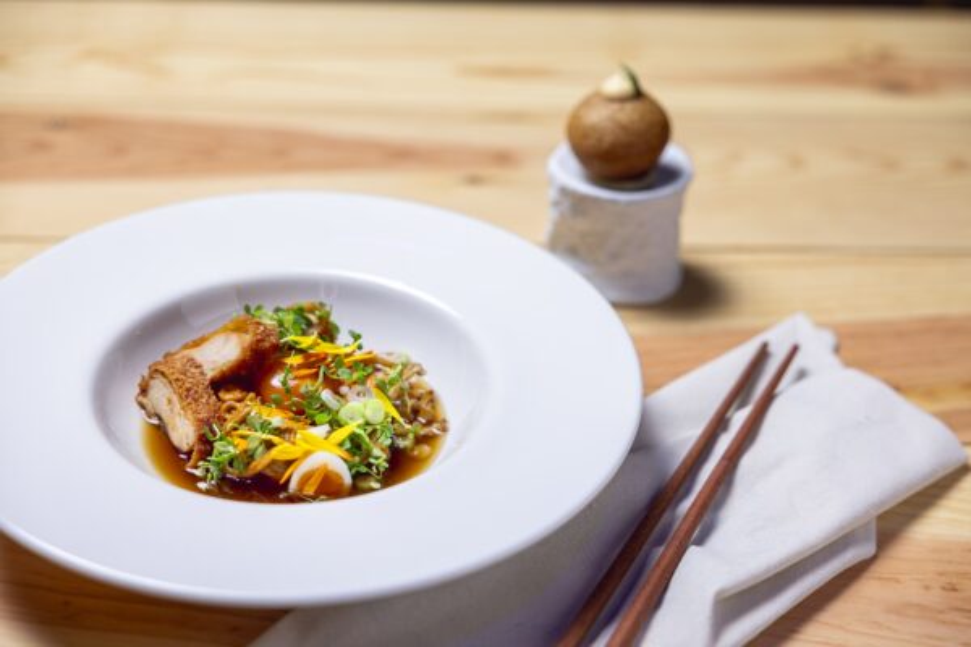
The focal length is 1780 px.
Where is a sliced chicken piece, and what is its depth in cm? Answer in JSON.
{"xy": [233, 348], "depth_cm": 81.9}
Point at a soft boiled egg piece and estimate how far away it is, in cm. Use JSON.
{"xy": [321, 476], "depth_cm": 77.2}
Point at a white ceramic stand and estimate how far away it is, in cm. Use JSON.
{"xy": [620, 227], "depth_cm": 94.3}
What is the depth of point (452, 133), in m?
1.162
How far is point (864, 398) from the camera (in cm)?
85.0
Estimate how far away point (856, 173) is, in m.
1.131
